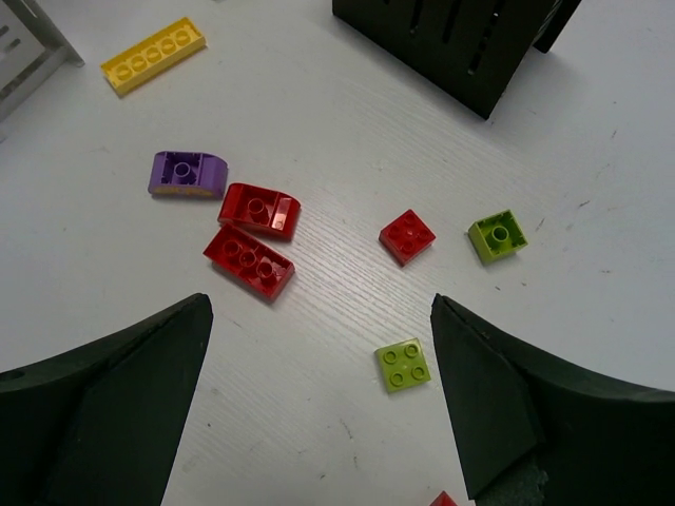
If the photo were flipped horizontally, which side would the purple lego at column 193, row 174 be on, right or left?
right
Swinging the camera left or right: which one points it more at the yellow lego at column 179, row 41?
left
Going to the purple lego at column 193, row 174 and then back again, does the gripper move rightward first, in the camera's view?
no
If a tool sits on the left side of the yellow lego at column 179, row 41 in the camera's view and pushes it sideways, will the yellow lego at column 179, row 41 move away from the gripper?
no
